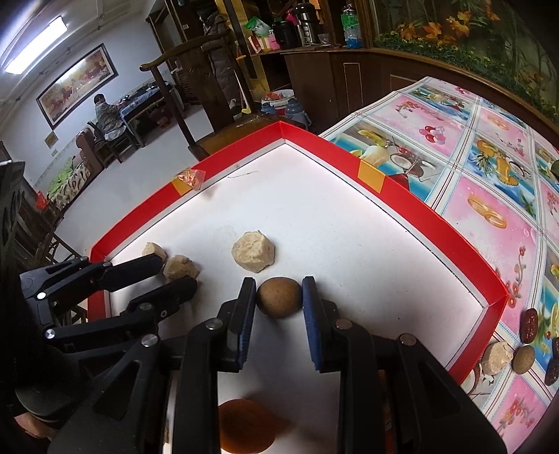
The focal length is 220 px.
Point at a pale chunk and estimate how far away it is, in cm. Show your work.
Pixel: (253, 251)
Endpoints: (240, 238), (267, 266)
Span in the image = √((267 - 240)² + (266 - 238)²) = 39 px
Actual span ≈ 2.6 cm
Depth = focal length × actual span / span in the image = 220 × 2.6 / 39 = 14.7 cm
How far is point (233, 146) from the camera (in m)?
0.208
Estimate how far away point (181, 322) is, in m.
0.133
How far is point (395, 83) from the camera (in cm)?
90.7
